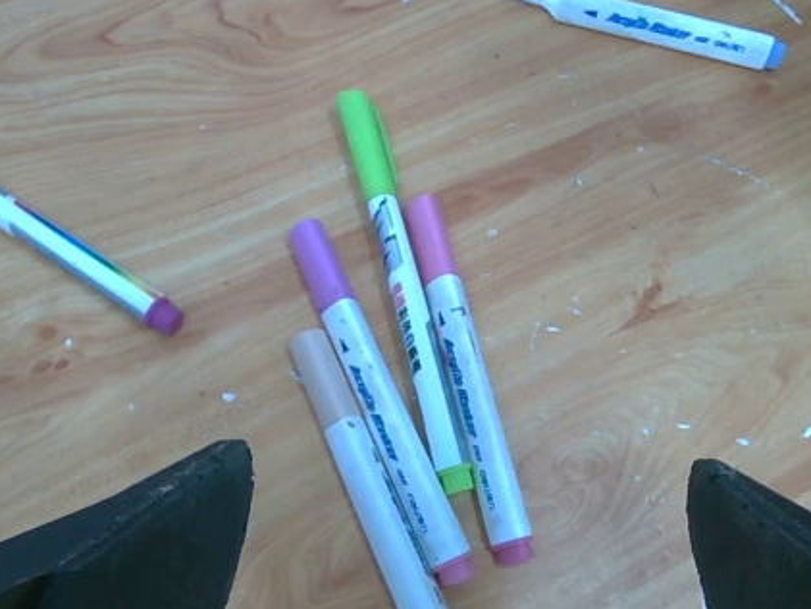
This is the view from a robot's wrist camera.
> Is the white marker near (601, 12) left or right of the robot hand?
To line up with the white marker near (601, 12), the gripper must shift right.
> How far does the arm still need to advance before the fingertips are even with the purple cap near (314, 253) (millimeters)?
The approach depth from the fingertips to the purple cap near (314, 253) is about 100mm.
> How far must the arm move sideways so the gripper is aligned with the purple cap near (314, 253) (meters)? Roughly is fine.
Measured left/right from the fingertips, the purple cap near (314, 253) sits 0.05m to the left.
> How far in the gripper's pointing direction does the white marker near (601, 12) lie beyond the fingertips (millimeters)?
In the pointing direction, the distance still to close between the jaws and the white marker near (601, 12) is 211mm.
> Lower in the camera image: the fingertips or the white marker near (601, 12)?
In the camera image, the fingertips appear lower than the white marker near (601, 12).
